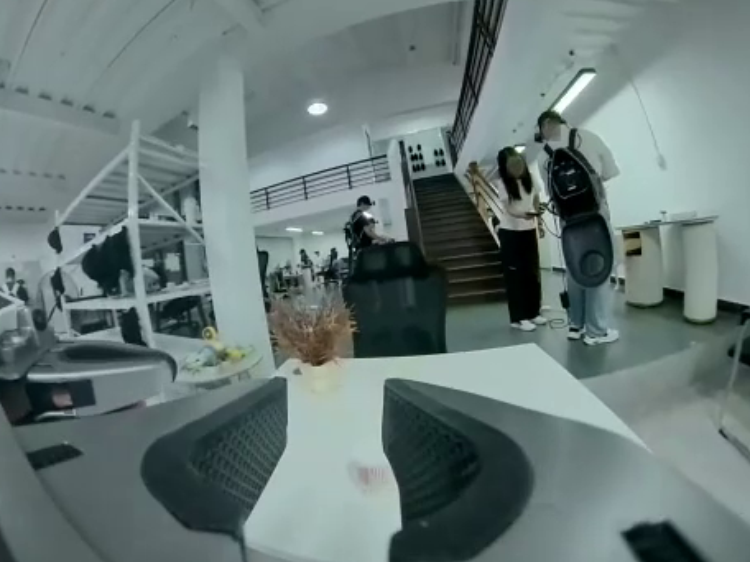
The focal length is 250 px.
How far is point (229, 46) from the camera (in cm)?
136.5
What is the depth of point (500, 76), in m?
2.086
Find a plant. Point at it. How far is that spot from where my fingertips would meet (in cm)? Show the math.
Where the fingertips would meet: pixel (324, 372), depth ≈ 10.7 cm
Plant: pixel (308, 331), depth ≈ 54.0 cm
Ahead = object depth - fingertip depth = 54.0 - 10.7 = 43.3 cm
Right of the fingertips ≈ -6.4 cm
Down from the fingertips ≈ 11.6 cm
Total distance = sqrt(ahead^2 + right^2 + down^2) = sqrt(43.3^2 + (-6.4)^2 + 11.6^2) = 45.3 cm
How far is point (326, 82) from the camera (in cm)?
523.4
